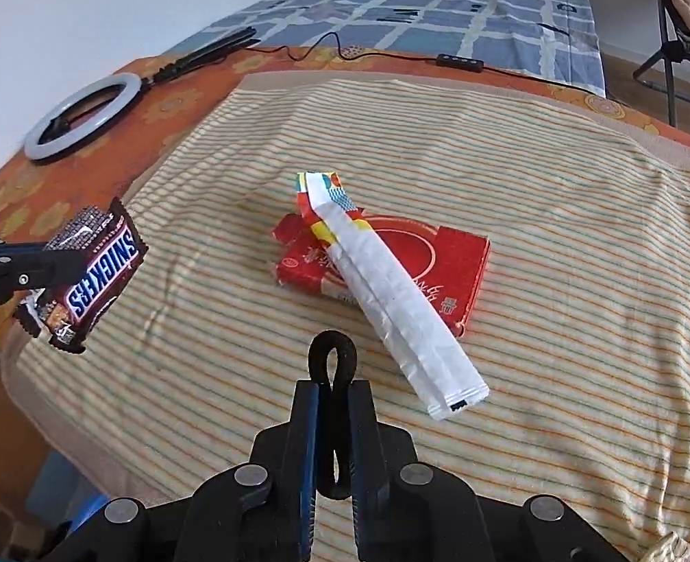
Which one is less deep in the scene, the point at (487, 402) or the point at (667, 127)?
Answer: the point at (487, 402)
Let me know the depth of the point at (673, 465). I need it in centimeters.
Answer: 18.4 centimetres
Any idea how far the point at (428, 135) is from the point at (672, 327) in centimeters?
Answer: 28.4 centimetres
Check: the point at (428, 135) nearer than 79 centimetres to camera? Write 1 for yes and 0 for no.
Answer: 1
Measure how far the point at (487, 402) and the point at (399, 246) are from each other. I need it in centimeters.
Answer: 12.1 centimetres
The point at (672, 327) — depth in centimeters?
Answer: 24.2 centimetres
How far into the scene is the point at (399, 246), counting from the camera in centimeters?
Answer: 29.1 centimetres
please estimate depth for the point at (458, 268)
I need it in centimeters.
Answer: 27.4 centimetres
